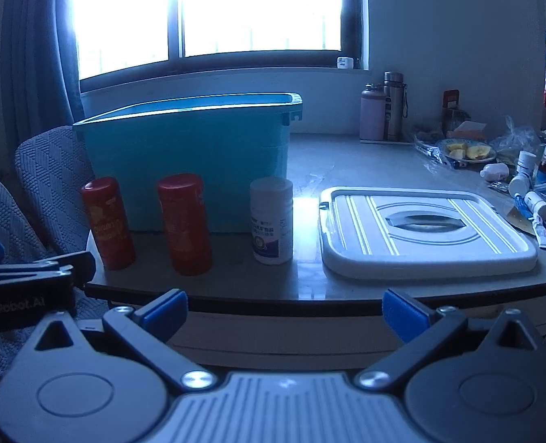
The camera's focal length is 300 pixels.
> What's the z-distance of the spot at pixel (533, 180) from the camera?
The estimated depth of the spot at pixel (533, 180) from the camera is 0.529 meters.
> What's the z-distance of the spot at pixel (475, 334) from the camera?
The estimated depth of the spot at pixel (475, 334) from the camera is 0.070 meters.
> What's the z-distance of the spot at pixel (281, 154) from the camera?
The estimated depth of the spot at pixel (281, 154) from the camera is 0.359 meters.
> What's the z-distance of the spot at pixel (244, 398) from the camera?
The estimated depth of the spot at pixel (244, 398) from the camera is 0.050 meters.
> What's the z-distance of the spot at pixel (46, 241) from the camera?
The estimated depth of the spot at pixel (46, 241) from the camera is 0.700 meters.
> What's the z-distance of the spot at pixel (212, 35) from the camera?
The estimated depth of the spot at pixel (212, 35) from the camera is 1.039 meters.
